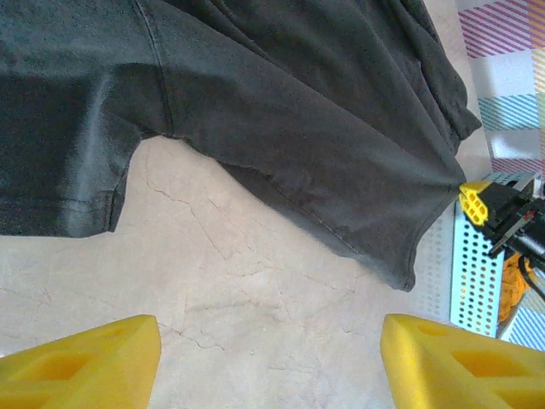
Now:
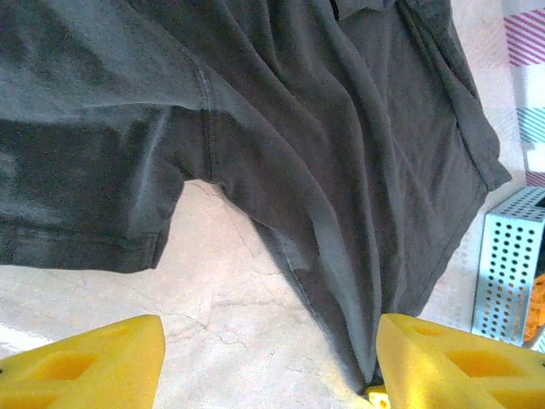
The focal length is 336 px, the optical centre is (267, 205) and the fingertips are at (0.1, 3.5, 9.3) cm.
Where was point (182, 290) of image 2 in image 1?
[153, 296]
